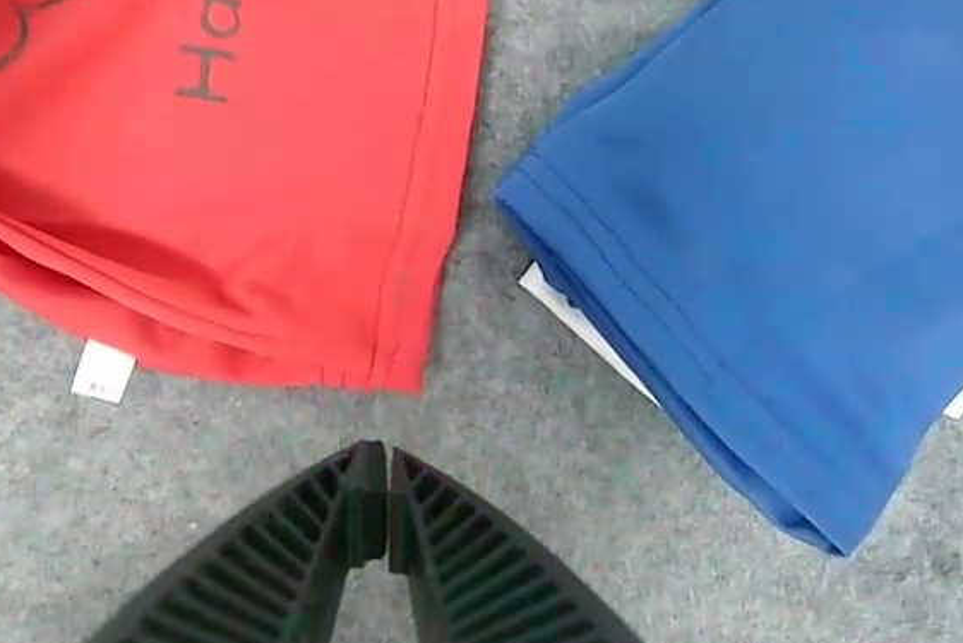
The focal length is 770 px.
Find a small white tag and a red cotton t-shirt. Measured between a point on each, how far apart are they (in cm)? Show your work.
Small white tag: at (105, 369), depth ≈ 24.7 cm
Red cotton t-shirt: at (185, 138), depth ≈ 24.6 cm
Offset across the image ≈ 7.8 cm
Depth offset = 24.7 - 24.6 = 0.1 cm
Straight-line distance = sqrt(offset across the image^2 + depth offset^2) = sqrt(7.8^2 + 0.1^2) = 7.8 cm
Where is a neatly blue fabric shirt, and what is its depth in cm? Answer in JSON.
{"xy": [746, 201], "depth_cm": 23.4}
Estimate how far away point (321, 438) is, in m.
0.256
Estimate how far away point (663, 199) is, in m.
0.234
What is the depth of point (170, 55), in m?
0.244
